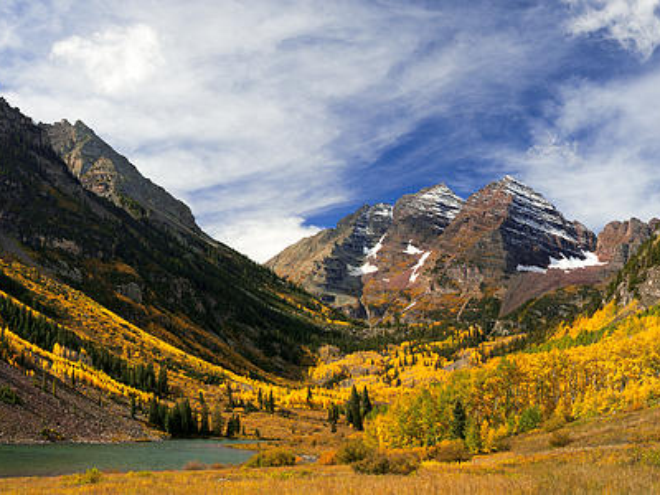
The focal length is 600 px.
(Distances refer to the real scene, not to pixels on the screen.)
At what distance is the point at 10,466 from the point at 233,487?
6581 cm

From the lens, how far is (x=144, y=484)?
3457 centimetres

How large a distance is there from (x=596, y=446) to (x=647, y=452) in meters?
16.6

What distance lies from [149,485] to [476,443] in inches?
1694

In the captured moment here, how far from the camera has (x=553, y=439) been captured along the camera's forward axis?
51.2 m

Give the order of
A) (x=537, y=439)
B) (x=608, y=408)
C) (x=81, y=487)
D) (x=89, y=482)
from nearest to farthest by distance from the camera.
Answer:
(x=81, y=487)
(x=89, y=482)
(x=537, y=439)
(x=608, y=408)

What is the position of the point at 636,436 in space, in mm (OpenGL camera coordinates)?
(22902, -14023, -41459)

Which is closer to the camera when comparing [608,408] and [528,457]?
[528,457]

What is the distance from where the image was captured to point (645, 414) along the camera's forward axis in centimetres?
5449

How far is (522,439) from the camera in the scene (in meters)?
67.6

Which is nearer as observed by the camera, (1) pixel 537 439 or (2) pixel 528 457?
(2) pixel 528 457

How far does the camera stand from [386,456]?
43738mm

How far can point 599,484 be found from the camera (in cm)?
1463

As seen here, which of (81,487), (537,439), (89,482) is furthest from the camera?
(537,439)

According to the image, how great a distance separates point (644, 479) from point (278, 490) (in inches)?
566

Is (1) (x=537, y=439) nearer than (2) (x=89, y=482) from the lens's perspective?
No

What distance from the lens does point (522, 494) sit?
50.0 ft

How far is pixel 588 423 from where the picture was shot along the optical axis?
209 feet

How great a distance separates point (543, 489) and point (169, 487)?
19.6m

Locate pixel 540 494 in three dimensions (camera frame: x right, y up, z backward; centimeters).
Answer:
(546, -630, -1464)

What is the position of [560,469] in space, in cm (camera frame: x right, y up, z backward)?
(940, -893, -2295)

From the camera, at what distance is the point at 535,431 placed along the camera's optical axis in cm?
7653

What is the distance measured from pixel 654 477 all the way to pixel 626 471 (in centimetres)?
280
